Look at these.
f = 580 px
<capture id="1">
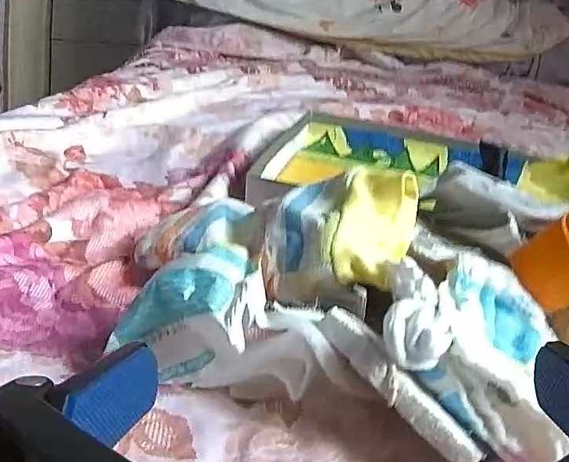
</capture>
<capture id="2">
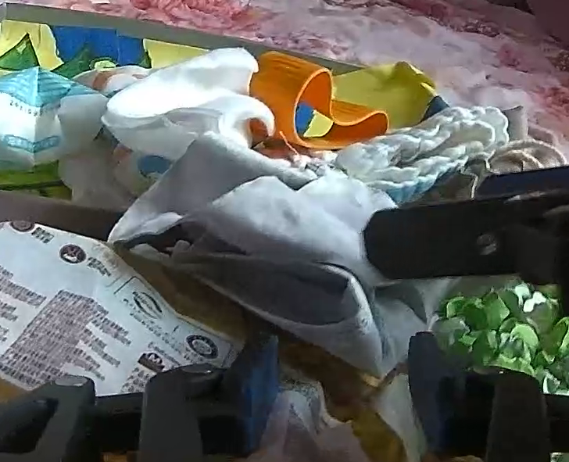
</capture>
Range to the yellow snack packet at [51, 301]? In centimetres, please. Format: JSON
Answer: {"result_cm": 13.7}
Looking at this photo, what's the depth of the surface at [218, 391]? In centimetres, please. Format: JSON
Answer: {"result_cm": 9.9}
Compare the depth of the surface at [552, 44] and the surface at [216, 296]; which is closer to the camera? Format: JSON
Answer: {"result": "surface at [216, 296]"}
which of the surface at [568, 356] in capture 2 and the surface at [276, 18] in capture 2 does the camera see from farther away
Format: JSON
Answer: {"result": "surface at [276, 18] in capture 2"}
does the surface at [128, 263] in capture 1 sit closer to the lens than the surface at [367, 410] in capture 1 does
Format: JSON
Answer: {"result": false}
